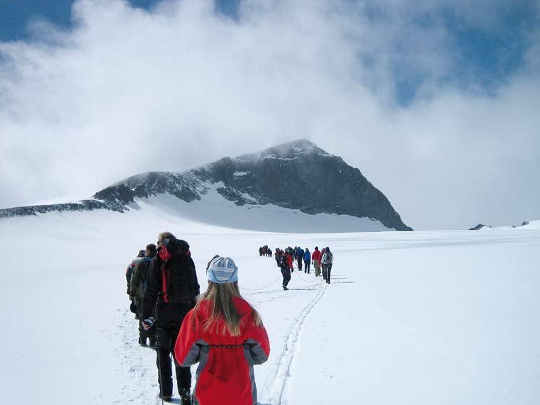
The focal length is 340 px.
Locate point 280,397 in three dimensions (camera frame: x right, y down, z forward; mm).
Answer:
(134, 2528, 4415)

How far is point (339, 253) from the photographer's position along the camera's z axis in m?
35.2

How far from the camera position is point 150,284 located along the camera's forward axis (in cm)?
424

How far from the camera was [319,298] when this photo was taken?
1173 centimetres

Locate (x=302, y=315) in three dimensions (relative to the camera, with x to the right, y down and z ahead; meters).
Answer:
(0.87, 3.00, 8.99)

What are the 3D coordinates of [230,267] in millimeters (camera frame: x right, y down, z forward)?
(-317, 522, 2750)

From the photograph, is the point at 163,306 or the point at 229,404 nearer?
the point at 229,404

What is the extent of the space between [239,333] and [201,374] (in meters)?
0.41

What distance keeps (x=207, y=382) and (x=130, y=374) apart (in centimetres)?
340

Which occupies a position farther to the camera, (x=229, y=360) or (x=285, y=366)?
(x=285, y=366)

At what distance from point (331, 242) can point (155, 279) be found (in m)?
49.5

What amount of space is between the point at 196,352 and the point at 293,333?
16.7ft

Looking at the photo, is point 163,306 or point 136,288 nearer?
point 163,306

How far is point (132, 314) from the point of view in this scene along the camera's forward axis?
9.14 meters

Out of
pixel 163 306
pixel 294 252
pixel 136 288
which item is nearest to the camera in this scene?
pixel 163 306

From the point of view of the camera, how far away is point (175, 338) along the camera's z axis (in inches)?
168

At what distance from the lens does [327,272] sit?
1646cm

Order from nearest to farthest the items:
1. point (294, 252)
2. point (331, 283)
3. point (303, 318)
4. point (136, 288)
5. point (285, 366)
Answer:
point (285, 366) < point (136, 288) < point (303, 318) < point (331, 283) < point (294, 252)

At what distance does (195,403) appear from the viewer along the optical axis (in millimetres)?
2764

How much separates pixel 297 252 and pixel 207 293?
23.0 m

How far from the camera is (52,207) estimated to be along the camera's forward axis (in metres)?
75.9

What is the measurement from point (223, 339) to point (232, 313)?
20 cm

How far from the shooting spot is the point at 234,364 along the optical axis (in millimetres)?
2598
